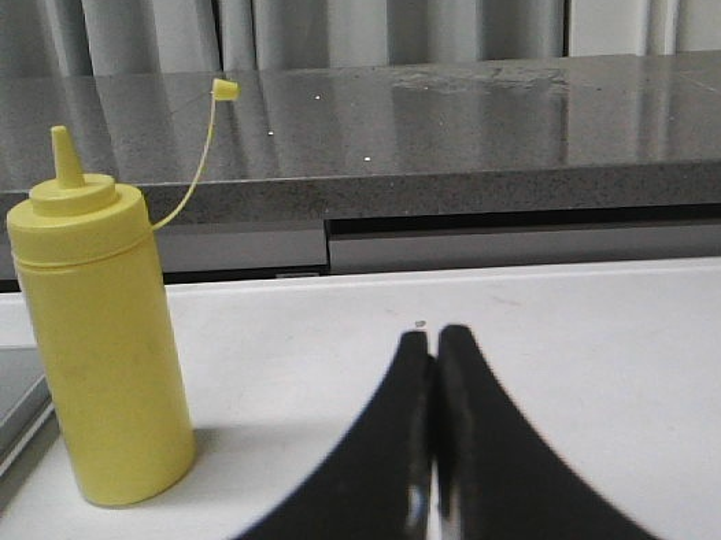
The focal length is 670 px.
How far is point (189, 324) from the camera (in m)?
0.545
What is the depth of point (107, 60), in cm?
114.9
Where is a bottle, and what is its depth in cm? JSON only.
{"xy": [80, 237], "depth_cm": 31.2}
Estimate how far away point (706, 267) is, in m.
0.599
